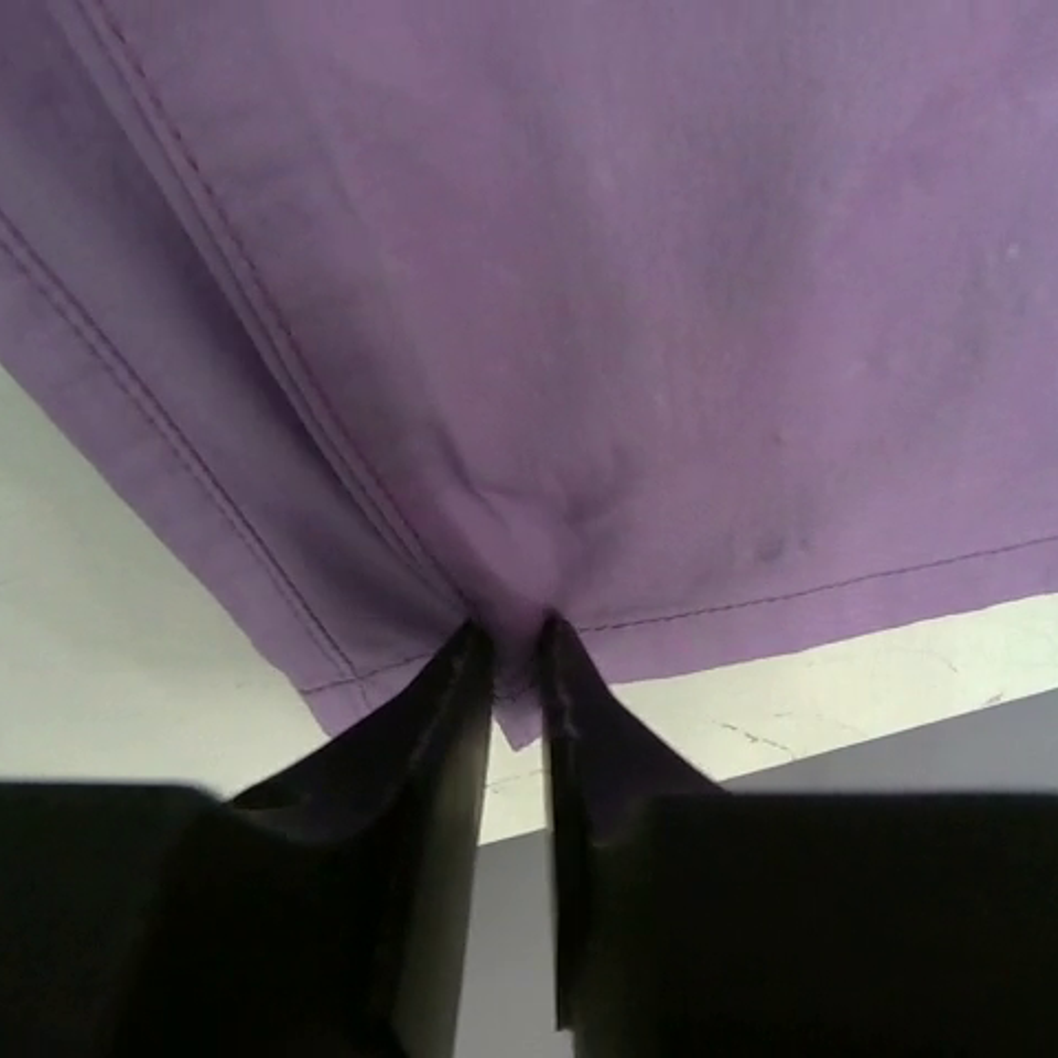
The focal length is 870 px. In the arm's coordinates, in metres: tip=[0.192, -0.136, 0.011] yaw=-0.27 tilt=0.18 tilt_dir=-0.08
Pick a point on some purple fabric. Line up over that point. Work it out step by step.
Purple fabric: at (739, 329)
Spot straight below the gripper: (515, 637)
Offset right in the image ≈ 0.031 m
Offset up in the image ≈ 0.058 m
Image right, in the arm's axes = (cos(yaw), sin(yaw)) = (cos(-0.27), sin(-0.27)) = (0.964, -0.267)
Image up, in the arm's axes = (-sin(yaw), cos(yaw)) = (0.267, 0.964)
Move = offset right × image right + offset up × image up = 0.031 × (0.964, -0.267) + 0.058 × (0.267, 0.964) = (0.045, 0.048) m
Goal = tip + move = (0.192, -0.136) + (0.045, 0.048) = (0.237, -0.088) m
Distance to move = √(0.045² + 0.048²) = 0.066 m
Lined up to begin with (within 0.02 m)? 0.066 ≥ 0.02, so no
